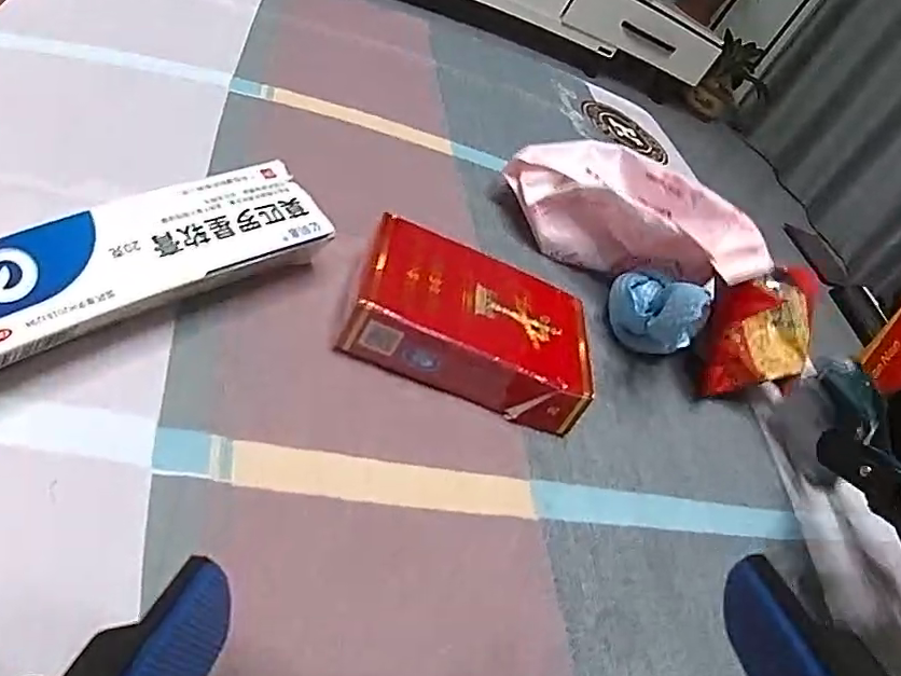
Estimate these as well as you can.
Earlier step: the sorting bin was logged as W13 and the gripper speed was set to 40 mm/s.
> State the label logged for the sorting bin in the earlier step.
The sorting bin was logged as W13.
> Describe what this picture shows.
A gripper's blue-padded fingers reach over a checked cloth holding a white medicine box, a red and gold box, and some crumpled wrappers, with a white cabinet and grey curtain behind.
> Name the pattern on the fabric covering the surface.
Large checks with coloured stripes
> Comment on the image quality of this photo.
The image is evenly lit but somewhat soft, with blur toward the lower right.
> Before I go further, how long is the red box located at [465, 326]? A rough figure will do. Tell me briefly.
Along its longest axis, the red box located at [465, 326] measures 9 centimeters.
